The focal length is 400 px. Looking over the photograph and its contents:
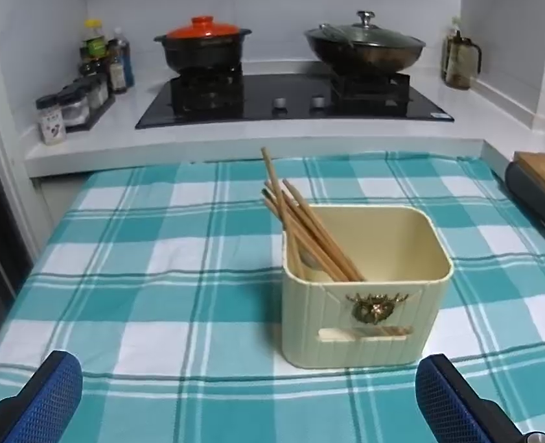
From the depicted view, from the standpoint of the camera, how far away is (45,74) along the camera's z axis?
0.84 m

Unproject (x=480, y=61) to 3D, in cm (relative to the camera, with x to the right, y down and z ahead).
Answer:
(67.5, -51.8, 109.5)

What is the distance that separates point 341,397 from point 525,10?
41.93 inches

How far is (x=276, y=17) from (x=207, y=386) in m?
1.14

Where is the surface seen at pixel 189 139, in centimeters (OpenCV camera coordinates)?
(-16.5, -16.5, 78.1)

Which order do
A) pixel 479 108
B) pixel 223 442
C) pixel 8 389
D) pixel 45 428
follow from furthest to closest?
pixel 479 108, pixel 8 389, pixel 223 442, pixel 45 428

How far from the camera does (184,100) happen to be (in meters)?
0.94

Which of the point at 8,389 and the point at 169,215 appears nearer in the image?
the point at 8,389

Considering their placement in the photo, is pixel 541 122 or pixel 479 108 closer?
pixel 541 122

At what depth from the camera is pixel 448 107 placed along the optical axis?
977 millimetres

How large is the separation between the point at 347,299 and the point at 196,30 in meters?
0.82

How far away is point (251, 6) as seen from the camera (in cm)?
114.2

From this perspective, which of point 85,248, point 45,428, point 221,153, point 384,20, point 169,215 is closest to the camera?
point 45,428

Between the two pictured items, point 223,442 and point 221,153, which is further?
point 221,153

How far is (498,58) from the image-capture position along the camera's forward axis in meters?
1.00

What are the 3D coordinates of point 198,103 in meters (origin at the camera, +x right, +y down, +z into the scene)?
(-0.178, -0.291, 0.941)

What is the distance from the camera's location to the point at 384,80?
973 millimetres

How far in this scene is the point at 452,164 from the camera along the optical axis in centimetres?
79.7

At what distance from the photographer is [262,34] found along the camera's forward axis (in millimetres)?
1198

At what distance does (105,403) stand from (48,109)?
678 mm

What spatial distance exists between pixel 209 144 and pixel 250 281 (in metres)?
0.36

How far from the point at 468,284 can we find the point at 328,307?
0.880 feet

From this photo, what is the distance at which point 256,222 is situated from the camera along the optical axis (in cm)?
62.9
